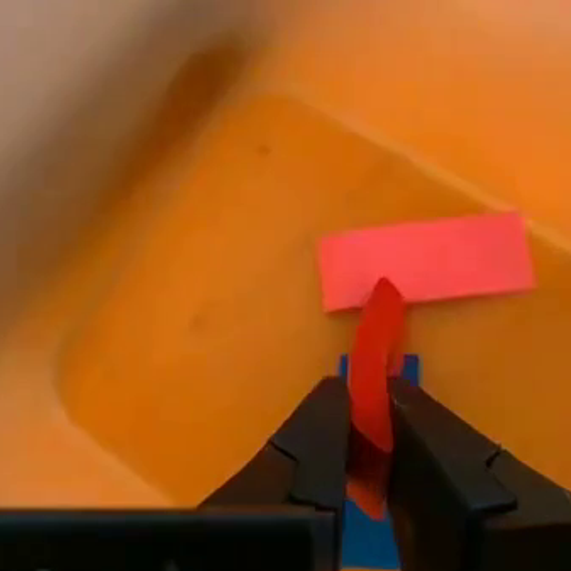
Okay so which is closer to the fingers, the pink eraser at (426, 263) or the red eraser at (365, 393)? red eraser
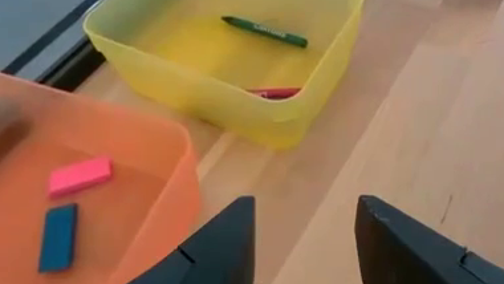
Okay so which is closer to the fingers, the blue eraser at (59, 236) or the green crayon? blue eraser
